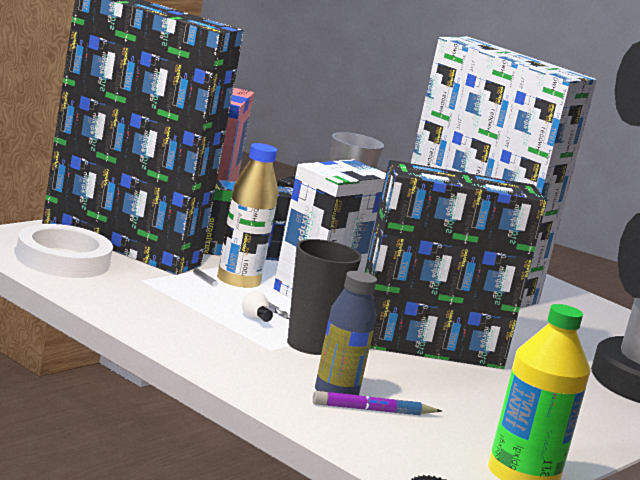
Where along the depth axis is point (119, 469), counting from the camera? Roughly is fine. Answer: It's roughly 2.9 meters from the lens.
Could you estimate how far the box seen at (451, 262) is from the camera? Roughly is fine. Answer: It's roughly 1.6 meters from the lens.
Depth of the bottle seen at (542, 401) from the viewer? Roughly is fine. Answer: It's about 1.3 meters away.
Can you tell me which is farther away, point (626, 196) or the cup seen at (317, 290)? Answer: Point (626, 196) is farther.
